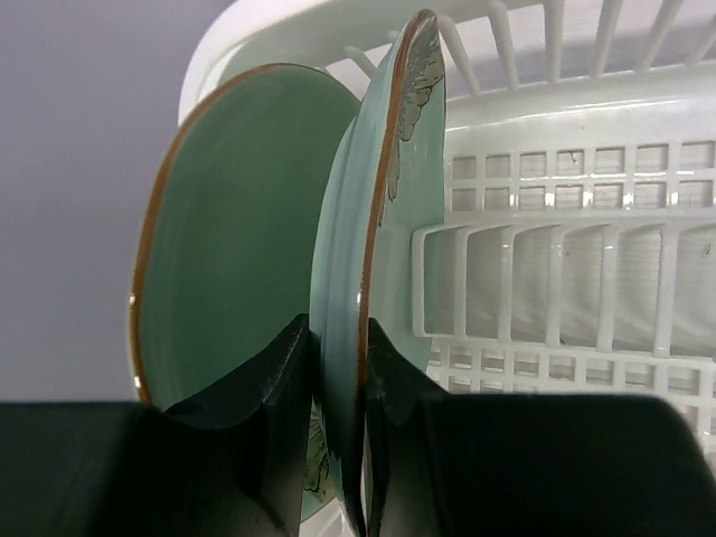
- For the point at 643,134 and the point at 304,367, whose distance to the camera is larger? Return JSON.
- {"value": "point at 643,134"}
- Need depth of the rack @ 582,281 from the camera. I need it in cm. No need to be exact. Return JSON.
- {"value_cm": 25}
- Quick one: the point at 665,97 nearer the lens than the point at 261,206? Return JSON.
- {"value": false}
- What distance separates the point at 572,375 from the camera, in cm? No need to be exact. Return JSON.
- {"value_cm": 25}
